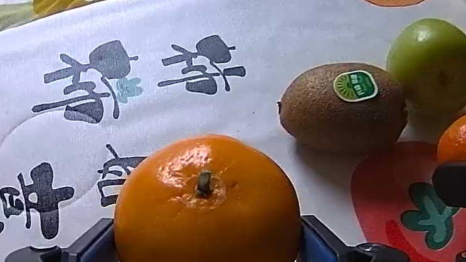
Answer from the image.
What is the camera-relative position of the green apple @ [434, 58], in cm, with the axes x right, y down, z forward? (11.7, -3.3, 22.1)
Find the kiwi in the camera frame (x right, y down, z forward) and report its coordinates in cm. (5.8, -0.6, 21.8)
